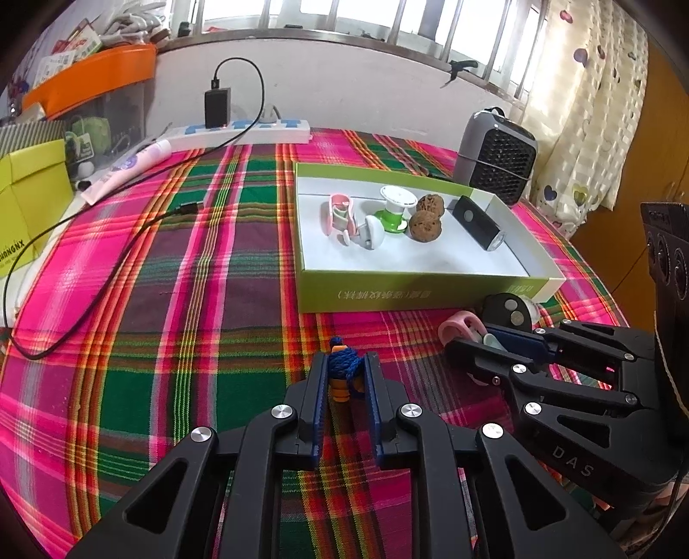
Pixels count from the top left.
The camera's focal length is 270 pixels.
[request] What's the range from the camera to point x=389, y=417? Tell me briefly.
[reply] It's about 7.6 cm away.
[request] Depth check: is point x=262, y=429 in front of point x=503, y=415 from the camera's point of view? (Y/N)
[reply] Y.
[request] For point x=354, y=342 and point x=363, y=492, which is farther from the camera? Tell me briefly.
[reply] Point x=354, y=342, by depth.
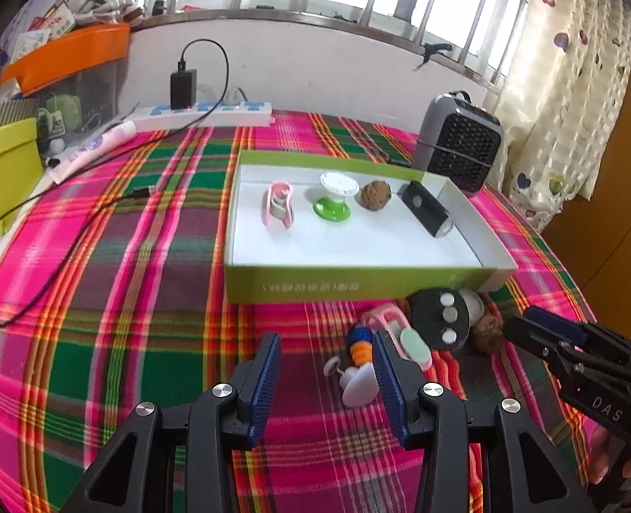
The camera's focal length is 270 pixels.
[request] What's the range from the camera to point x=202, y=284? Tell me briefly.
[reply] It's about 16.5 cm away.
[request] Depth check: is point x=107, y=373 in front of point x=377, y=168 from the camera's point of view? (Y/N)
[reply] Y.
[request] For point x=161, y=97 and point x=309, y=296, which is farther from the camera? Tell me briefly.
[reply] Point x=161, y=97, by depth.
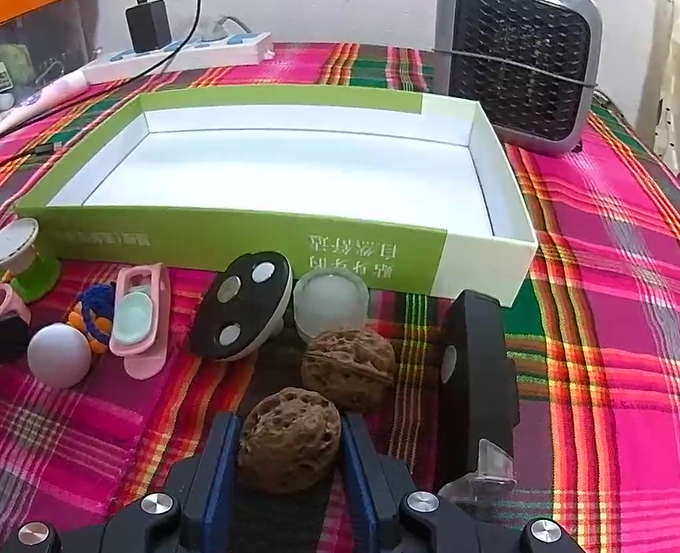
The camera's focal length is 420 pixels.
[request] What's the range from the camera to point x=376, y=167? Tell me briefly.
[reply] It's about 24.2 cm away.
[request] Depth check: is point x=411, y=349 in front of point x=546, y=452 from the camera's point of view? (Y/N)
[reply] N.
[request] For point x=376, y=520 and point x=140, y=3, which is farther from the camera? Tell me briefly.
[reply] Point x=140, y=3, by depth.
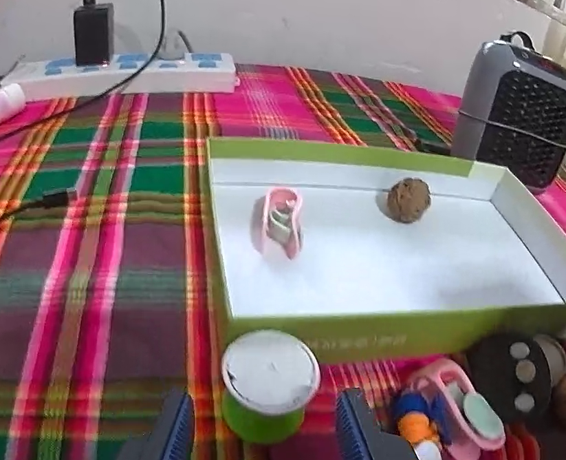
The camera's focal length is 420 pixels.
[request] What's the range from the camera to point x=125, y=158? Tell me briefly.
[reply] It's about 29.8 cm away.
[request] Depth check: is point x=135, y=153 in front of point x=456, y=359 from the camera's point of view? (Y/N)
[reply] N.
[request] For point x=431, y=435 and point x=553, y=37, which is farther from the camera? Tell me briefly.
[reply] Point x=553, y=37, by depth.
